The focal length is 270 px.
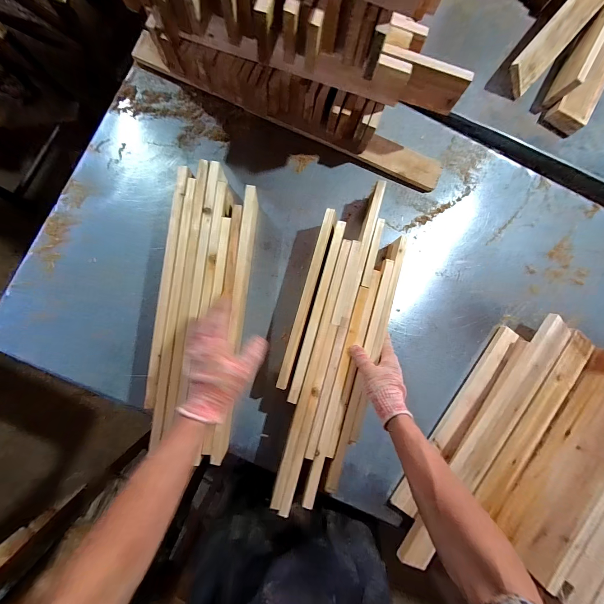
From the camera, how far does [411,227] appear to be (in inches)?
25.57

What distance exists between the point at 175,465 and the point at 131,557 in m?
0.091

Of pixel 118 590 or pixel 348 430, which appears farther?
pixel 348 430

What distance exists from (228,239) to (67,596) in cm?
50.1

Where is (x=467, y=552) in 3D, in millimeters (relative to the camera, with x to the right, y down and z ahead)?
(197, 298, 320)

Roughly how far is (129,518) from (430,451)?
1.306 feet

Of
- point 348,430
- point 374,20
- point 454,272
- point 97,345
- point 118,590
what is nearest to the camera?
point 118,590

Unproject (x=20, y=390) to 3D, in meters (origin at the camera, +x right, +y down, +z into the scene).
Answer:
(-1.207, 0.378, 1.153)

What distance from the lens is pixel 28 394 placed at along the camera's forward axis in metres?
1.173

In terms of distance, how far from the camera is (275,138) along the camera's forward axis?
62.1 cm

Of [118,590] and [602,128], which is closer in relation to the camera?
[118,590]

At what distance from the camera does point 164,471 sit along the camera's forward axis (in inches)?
12.89

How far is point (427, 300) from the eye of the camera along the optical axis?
2.102 ft

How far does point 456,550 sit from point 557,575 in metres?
0.326

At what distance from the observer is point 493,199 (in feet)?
2.193

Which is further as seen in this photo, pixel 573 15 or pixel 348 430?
pixel 573 15

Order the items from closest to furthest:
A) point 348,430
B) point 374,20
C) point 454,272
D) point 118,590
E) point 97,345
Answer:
1. point 118,590
2. point 374,20
3. point 348,430
4. point 97,345
5. point 454,272

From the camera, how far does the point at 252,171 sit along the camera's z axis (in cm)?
64.2

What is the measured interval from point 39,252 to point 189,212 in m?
0.348

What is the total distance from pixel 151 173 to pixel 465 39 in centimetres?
83.7

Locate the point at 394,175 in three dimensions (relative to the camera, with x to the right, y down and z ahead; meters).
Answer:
(0.222, -0.303, 0.647)

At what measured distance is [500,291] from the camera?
65.3 centimetres

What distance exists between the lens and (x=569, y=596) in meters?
0.459
